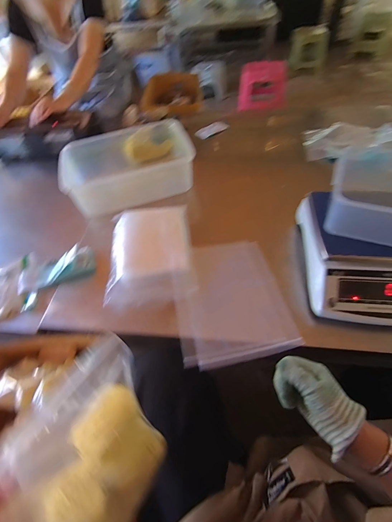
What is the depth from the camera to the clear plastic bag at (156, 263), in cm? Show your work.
Edges: (150, 208), (150, 303)
Real span across the line of sight ≈ 23.1 cm
Apparent span = 303 - 208 = 95 px
Focal length ≈ 260 px
Depth = focal length × real span / apparent span = 260 × 23.1 / 95 = 63.2 cm
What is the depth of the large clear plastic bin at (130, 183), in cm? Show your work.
Edges: (58, 186), (196, 153)
Real span across the line of sight ≈ 45.5 cm
Apparent span = √((196 - 58)² + (186 - 153)²) = 142 px
Depth = focal length × real span / apparent span = 260 × 45.5 / 142 = 83.3 cm
